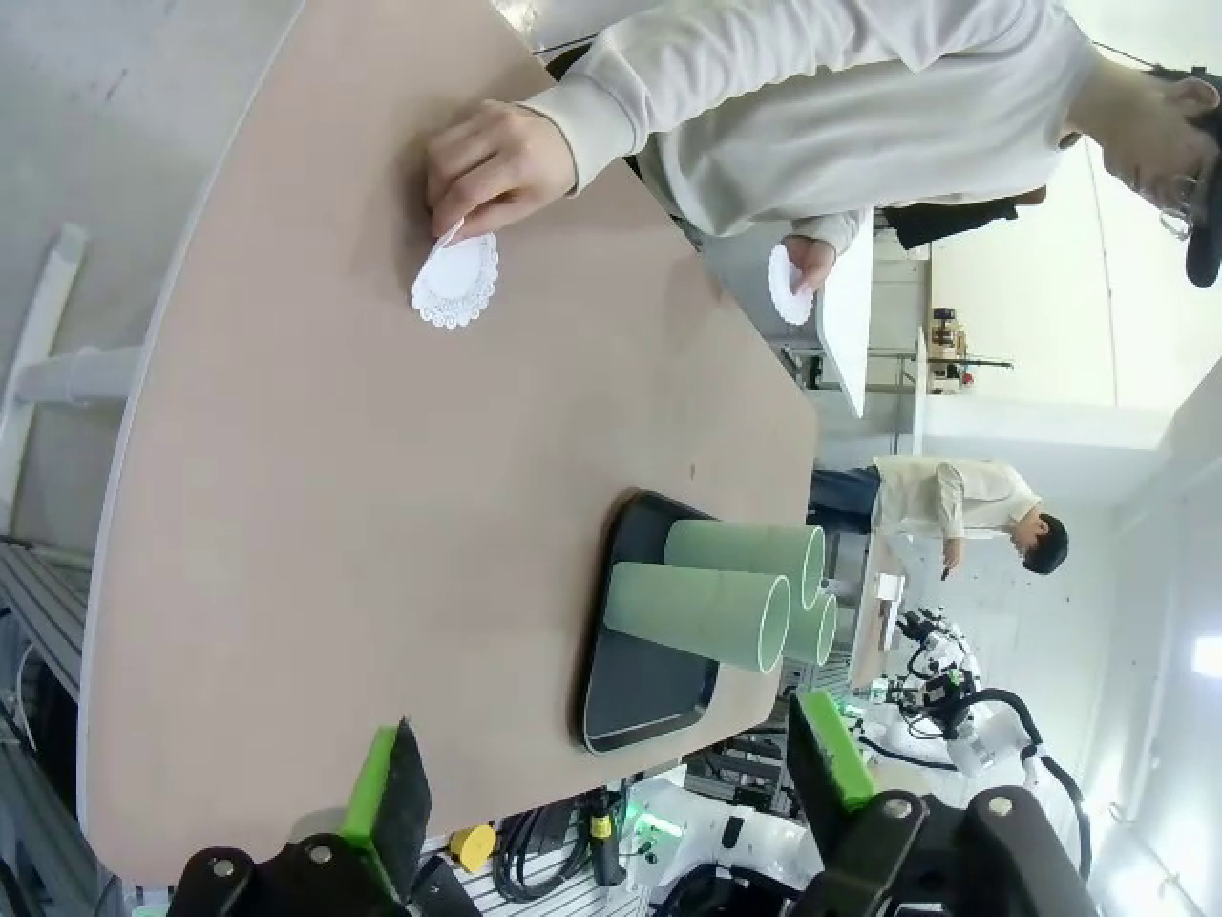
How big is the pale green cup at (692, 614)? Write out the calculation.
Real size ≈ 16.7 cm
Opposite edges: (605, 605), (787, 625)
Apparent size = √((787 − 605)² + (625 − 605)²) = 183 px
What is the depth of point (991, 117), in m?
0.622
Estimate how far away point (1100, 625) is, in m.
3.958
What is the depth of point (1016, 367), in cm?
417.1
